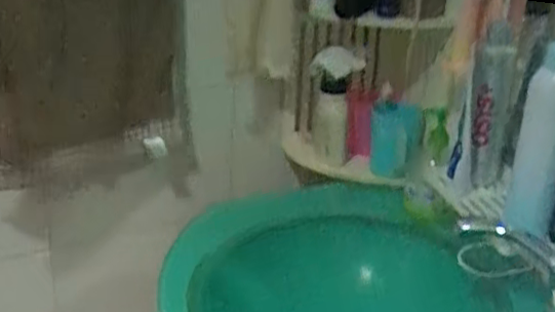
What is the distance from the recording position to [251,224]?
100.3 centimetres

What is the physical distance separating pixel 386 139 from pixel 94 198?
1.529 feet

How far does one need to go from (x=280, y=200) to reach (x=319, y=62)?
9.14 inches

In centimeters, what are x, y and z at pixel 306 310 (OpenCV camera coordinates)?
(4.5, 24.4, 108.0)

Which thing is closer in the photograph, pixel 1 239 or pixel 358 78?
pixel 1 239

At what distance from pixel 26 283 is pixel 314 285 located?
48.4cm

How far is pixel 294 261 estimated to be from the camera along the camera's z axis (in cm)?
105.5

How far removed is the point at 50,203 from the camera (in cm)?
100.2

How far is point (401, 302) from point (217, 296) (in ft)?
0.934

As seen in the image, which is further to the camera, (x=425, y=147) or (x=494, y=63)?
(x=425, y=147)

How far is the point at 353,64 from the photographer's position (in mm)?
1156

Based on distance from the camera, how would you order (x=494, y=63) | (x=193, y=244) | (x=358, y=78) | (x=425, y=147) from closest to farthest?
(x=494, y=63) → (x=193, y=244) → (x=425, y=147) → (x=358, y=78)

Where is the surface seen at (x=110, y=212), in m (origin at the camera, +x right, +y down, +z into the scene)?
(-0.264, 0.090, 1.085)

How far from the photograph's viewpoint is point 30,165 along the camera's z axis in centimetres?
94.0

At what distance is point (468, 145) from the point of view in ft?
2.990

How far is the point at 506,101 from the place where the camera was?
90.2 cm

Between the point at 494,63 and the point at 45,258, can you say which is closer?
the point at 494,63

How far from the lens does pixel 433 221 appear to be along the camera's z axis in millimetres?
1023

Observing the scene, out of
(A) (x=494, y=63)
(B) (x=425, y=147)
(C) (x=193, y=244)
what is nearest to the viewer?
(A) (x=494, y=63)

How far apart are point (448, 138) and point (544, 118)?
0.747 ft

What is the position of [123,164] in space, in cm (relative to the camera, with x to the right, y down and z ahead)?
(-21.6, 1.2, 96.4)

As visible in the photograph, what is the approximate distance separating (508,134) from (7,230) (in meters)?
0.725

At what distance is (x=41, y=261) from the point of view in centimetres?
111.4
